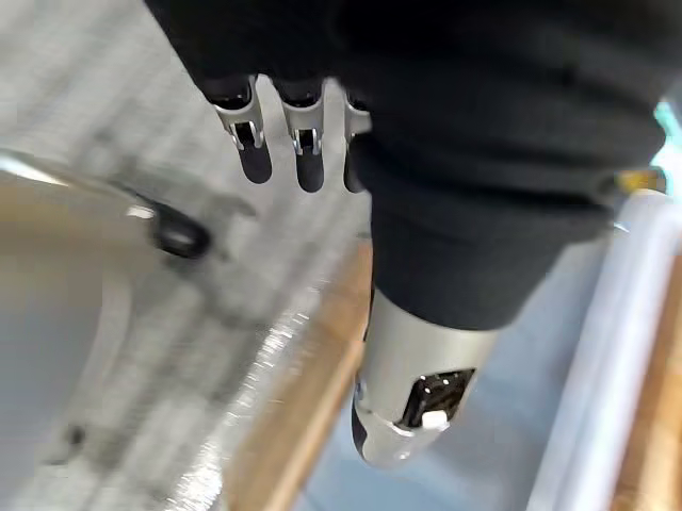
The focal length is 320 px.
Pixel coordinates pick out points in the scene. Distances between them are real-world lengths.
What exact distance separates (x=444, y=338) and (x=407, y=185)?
40 mm

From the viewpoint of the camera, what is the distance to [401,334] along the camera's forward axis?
0.283 feet

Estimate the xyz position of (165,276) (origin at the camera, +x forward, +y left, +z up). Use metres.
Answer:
(0.507, 0.290, -0.017)

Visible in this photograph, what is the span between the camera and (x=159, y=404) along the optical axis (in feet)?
1.65

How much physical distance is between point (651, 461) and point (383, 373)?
24.1 cm

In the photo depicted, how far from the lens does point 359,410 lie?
115mm

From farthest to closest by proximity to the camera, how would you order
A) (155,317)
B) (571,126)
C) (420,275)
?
(155,317), (420,275), (571,126)

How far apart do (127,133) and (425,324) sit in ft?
1.93

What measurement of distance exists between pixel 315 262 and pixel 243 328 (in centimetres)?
17.5

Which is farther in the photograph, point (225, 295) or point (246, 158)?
point (225, 295)

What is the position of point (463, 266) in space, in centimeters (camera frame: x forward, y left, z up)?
(6.8, -2.4, 0.0)

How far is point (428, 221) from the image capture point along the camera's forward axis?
0.210 ft

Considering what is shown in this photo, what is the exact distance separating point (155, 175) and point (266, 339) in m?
0.32

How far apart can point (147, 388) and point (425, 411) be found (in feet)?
1.77

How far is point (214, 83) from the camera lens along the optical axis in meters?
0.10

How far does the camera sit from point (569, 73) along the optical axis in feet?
0.15

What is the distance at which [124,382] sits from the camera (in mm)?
485

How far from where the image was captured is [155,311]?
50.1 cm

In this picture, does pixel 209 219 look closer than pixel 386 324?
No

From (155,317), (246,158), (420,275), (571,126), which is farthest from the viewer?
(155,317)

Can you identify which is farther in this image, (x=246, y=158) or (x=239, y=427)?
(x=239, y=427)

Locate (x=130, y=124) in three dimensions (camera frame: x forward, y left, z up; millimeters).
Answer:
(494, 336, 216)

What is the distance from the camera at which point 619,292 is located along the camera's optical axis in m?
0.28
